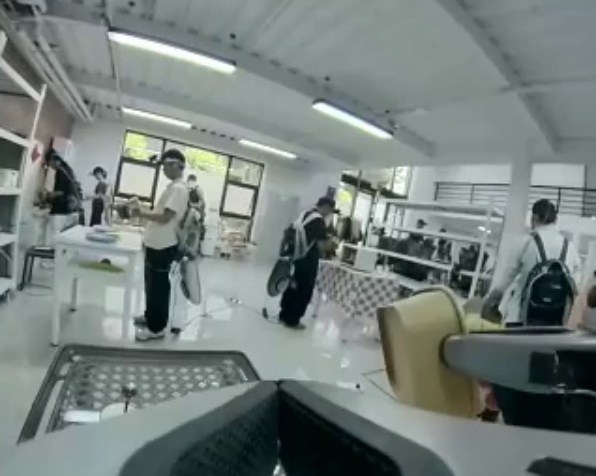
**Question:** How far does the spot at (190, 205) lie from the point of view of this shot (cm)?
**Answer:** ~211.5 centimeters.

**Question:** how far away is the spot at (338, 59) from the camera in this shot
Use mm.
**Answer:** ~2579 millimeters.

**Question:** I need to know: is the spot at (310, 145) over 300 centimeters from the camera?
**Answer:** Yes.

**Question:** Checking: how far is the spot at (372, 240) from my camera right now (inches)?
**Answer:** ~182.7 inches.

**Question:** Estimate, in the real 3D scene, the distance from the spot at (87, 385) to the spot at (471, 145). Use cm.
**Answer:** ~487.9 centimeters.

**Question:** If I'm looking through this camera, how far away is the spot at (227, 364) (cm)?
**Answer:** ~85.9 centimeters.

